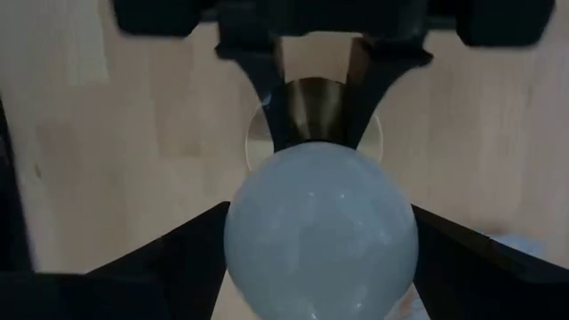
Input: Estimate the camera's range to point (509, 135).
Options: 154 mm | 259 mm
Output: 259 mm
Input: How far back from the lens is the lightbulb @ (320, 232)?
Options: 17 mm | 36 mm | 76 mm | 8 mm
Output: 76 mm
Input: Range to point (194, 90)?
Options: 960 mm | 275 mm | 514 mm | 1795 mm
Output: 275 mm
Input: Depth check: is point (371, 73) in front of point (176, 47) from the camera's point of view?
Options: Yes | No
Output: Yes
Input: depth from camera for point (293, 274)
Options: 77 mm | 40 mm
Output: 77 mm
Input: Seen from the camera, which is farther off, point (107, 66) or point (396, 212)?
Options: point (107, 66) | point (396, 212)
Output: point (107, 66)
